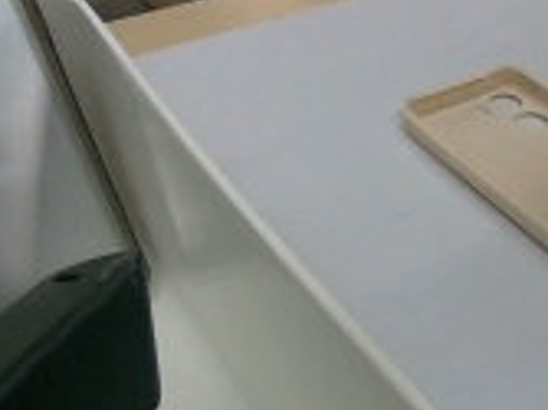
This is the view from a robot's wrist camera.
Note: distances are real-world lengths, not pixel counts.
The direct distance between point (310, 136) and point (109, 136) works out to 118 millimeters.
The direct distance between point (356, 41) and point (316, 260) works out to 198 millimeters.
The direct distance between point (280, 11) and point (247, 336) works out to 366 millimeters.
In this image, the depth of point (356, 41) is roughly 441 millimeters.
